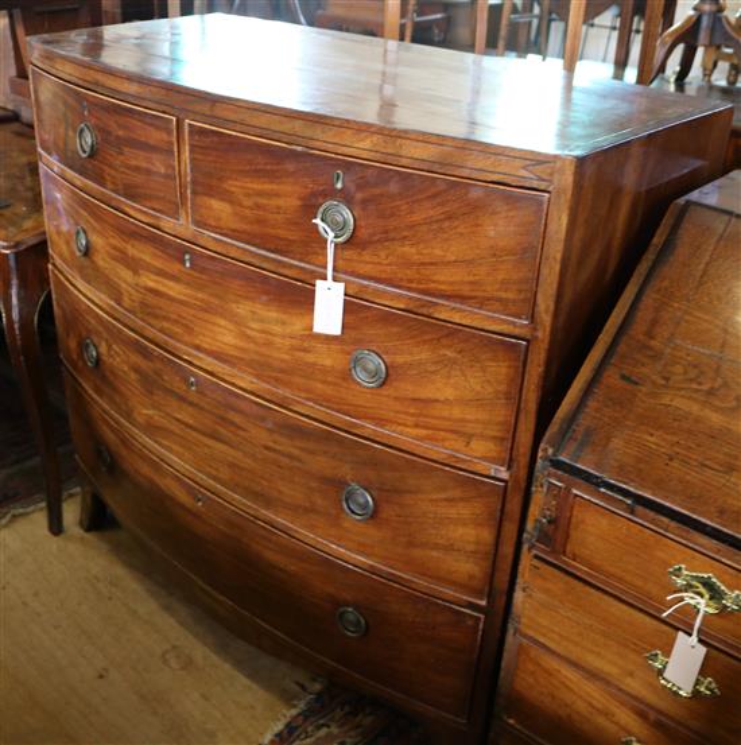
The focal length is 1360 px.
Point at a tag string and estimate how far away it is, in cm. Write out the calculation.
Pixel: (330, 244)
Edge pixels: (319, 217), (330, 280)
Apparent size = √((330 - 319)² + (280 - 217)²) = 64 px
Actual size ≈ 6.9 cm
Depth = focal length · actual size / apparent size = 1360 · 6.9 / 64 = 146.6 cm
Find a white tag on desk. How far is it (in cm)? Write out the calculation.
Pixel: (685, 662)
Edge pixels: (681, 687), (689, 636)
Apparent size = √((689 - 681)² + (687 - 636)²) = 52 px
Actual size ≈ 5.1 cm
Depth = focal length · actual size / apparent size = 1360 · 5.1 / 52 = 133.4 cm
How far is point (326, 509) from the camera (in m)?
1.640
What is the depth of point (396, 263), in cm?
143.2
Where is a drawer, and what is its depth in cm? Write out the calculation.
Pixel: (282, 338)
Edge pixels: (47, 233), (512, 427)
Apparent size = √((512 - 47)² + (427 - 233)²) = 504 px
Actual size ≈ 57.7 cm
Depth = focal length · actual size / apparent size = 1360 · 57.7 / 504 = 155.7 cm
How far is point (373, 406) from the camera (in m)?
1.530
